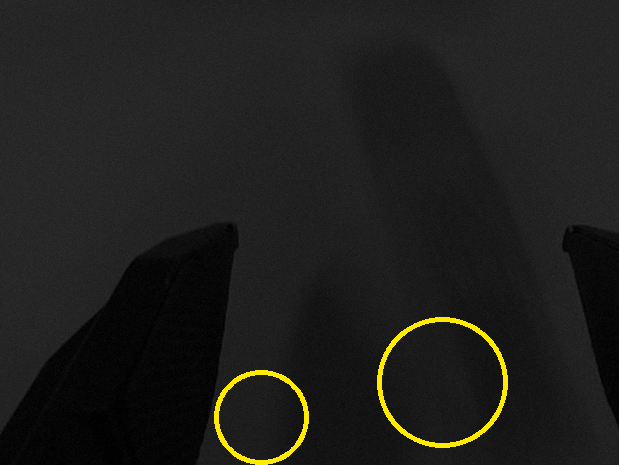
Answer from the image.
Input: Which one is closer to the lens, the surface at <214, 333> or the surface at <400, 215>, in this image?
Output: The surface at <214, 333> sits closer.
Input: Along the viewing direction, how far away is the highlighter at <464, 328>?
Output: About 120 millimetres from the camera.
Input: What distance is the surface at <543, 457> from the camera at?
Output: Roughly 108 millimetres.
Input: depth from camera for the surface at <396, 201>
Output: That's 134 millimetres.
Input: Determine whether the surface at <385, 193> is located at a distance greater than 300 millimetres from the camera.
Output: no
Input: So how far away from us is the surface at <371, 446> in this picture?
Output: About 111 millimetres from the camera.
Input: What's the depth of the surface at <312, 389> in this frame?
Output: The surface at <312, 389> sits about 116 millimetres away.
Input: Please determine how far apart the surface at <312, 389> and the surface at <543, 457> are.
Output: roughly 48 millimetres
